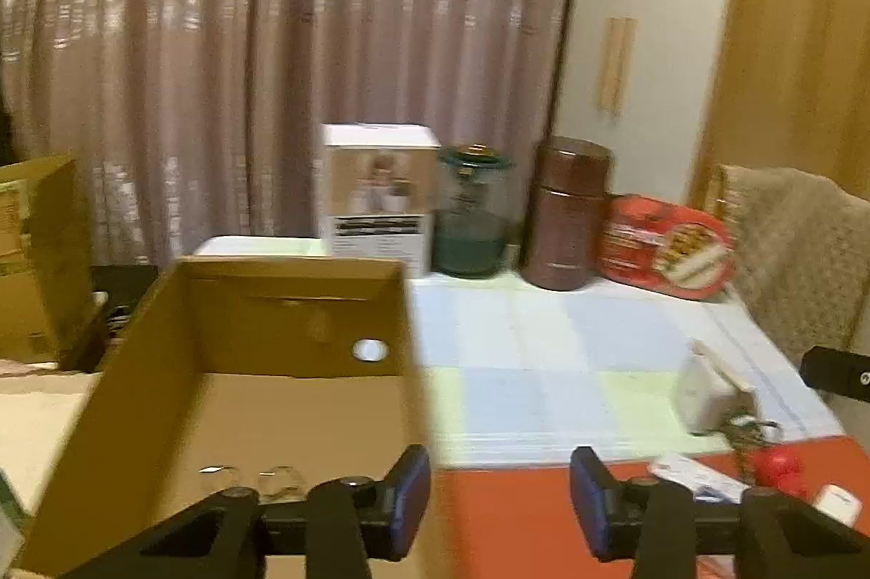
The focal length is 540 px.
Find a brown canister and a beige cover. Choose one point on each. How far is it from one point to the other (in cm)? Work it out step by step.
Brown canister: at (566, 198), depth ≈ 68.0 cm
Beige cover: at (807, 237), depth ≈ 85.4 cm
Offset across the image ≈ 46.8 cm
Depth offset = 85.4 − 68.0 = 17.4 cm
Distance = √(offset across the image² + depth offset²) = √(46.8² + 17.4²) = 49.9 cm
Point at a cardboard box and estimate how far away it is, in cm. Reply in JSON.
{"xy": [233, 364], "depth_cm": 48.0}
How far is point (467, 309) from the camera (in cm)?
66.1
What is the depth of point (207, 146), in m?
1.384
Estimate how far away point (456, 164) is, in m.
0.653
